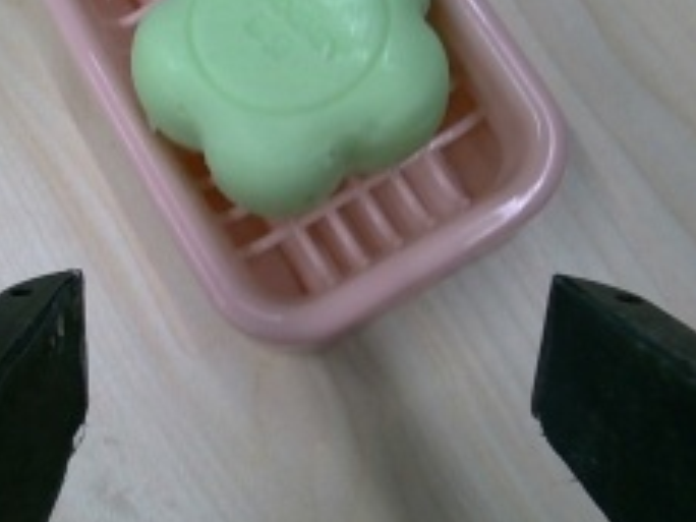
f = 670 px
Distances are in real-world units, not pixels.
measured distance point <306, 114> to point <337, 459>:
87 millimeters
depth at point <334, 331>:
141 millimeters
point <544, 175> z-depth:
146 millimeters
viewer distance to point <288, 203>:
133 millimeters
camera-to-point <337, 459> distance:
167 millimeters
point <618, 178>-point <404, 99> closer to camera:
Point <404, 99>
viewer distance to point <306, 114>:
127 millimeters
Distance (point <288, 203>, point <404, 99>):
30 millimeters
